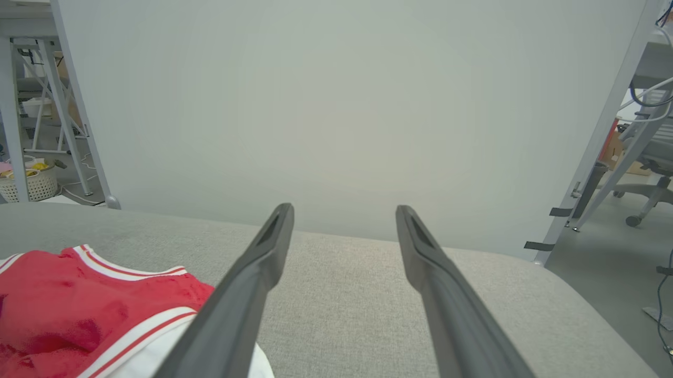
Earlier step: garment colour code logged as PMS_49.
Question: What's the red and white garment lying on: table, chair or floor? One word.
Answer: Table

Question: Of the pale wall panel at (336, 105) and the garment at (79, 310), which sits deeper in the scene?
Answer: The more distant is the pale wall panel.

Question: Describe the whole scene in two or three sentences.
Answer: Two dark gripper fingers reach over a grey fabric-like surface, with a red and white garment at the lower left. A large pale panel stands behind it. Past its edges you can see a woven basket on the left and a wheeled office chair base with cables on the right.

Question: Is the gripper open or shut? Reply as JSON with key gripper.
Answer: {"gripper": "open"}

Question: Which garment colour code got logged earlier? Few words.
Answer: PMS_49

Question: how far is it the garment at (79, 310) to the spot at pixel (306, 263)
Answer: Roughly 22.9 cm in a straight line.

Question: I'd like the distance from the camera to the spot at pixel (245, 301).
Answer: It's 6.8 cm away.

